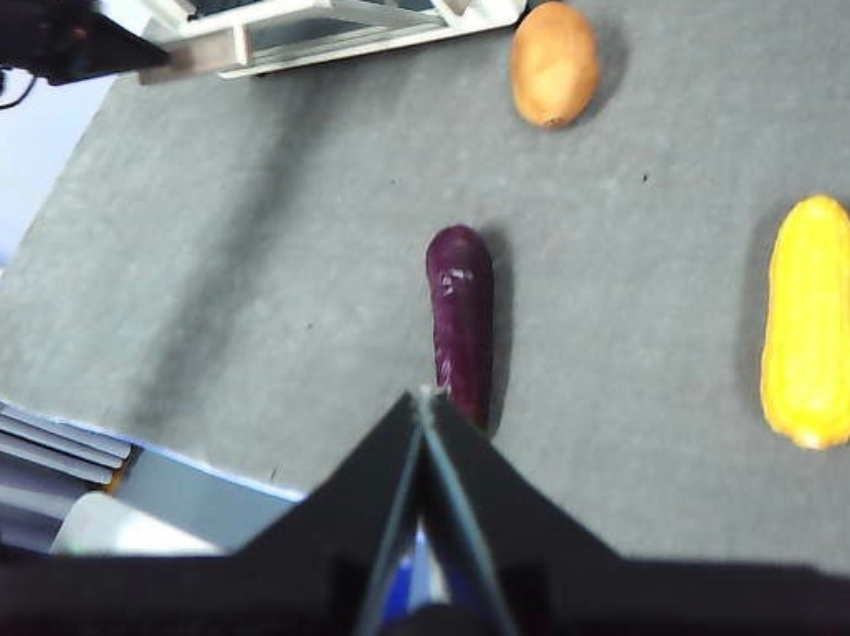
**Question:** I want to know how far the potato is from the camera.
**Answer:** 502 mm

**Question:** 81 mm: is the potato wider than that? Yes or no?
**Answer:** no

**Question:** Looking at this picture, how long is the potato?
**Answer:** 89 mm

